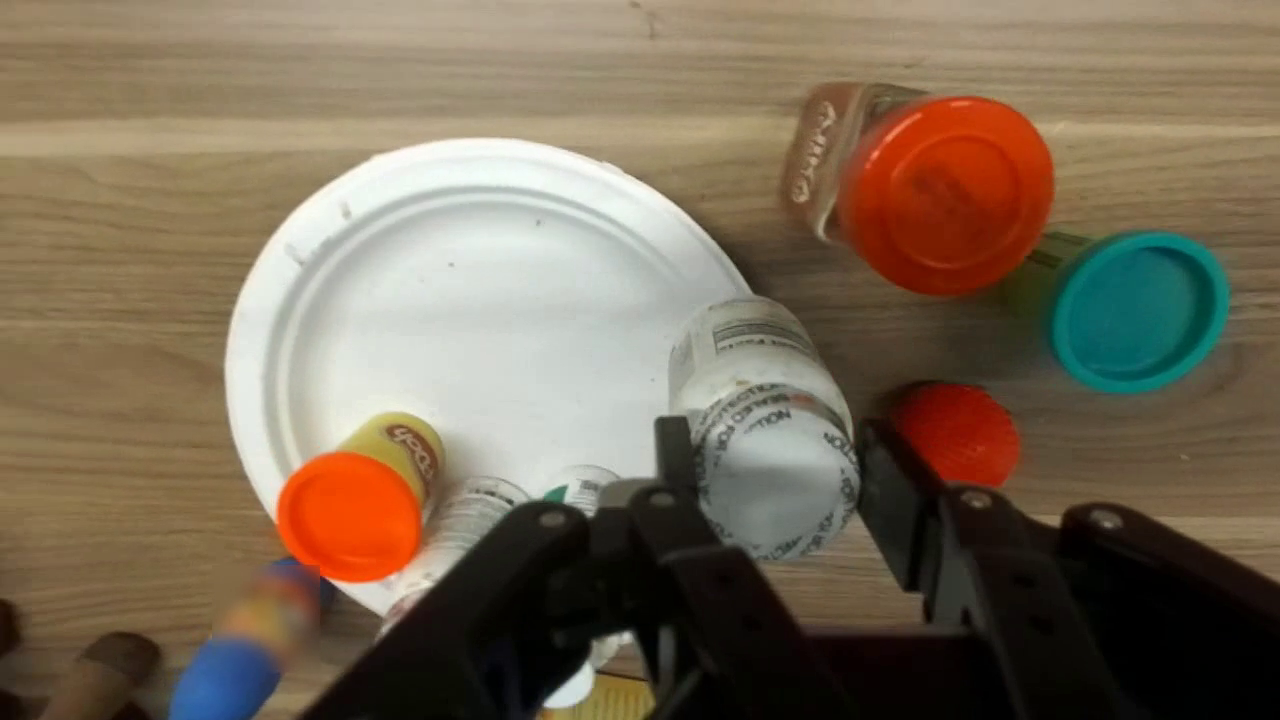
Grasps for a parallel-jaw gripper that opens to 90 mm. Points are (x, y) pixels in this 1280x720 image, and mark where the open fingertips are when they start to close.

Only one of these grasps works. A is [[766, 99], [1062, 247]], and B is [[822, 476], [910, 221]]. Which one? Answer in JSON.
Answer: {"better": "A", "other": "finger_hits_object"}

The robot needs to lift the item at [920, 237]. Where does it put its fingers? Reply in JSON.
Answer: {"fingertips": [[869, 340], [979, 6]]}

